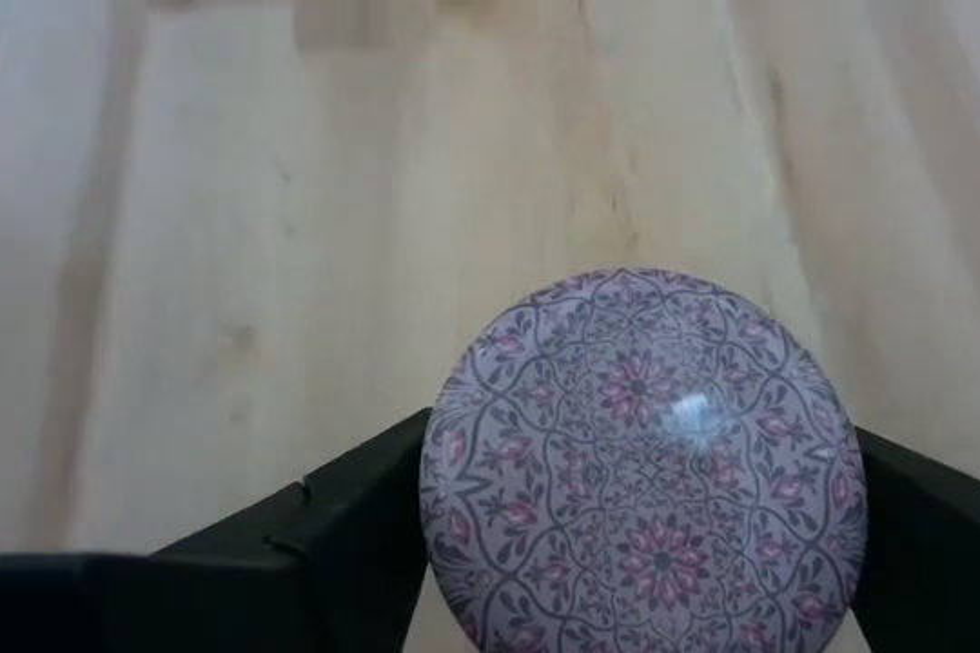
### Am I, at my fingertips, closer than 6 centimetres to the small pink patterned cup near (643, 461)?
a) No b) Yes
b

